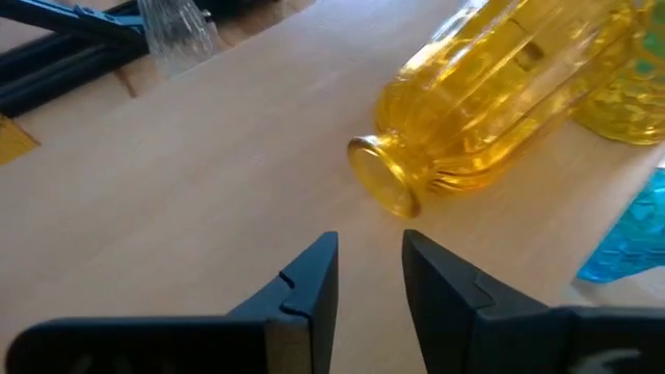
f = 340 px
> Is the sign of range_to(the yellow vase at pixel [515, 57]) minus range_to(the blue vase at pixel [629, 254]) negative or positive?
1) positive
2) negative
2
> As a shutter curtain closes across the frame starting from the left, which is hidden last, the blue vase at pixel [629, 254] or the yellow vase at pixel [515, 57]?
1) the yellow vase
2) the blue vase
2
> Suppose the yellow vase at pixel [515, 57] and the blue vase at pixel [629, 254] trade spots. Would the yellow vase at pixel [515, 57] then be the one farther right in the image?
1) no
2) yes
2
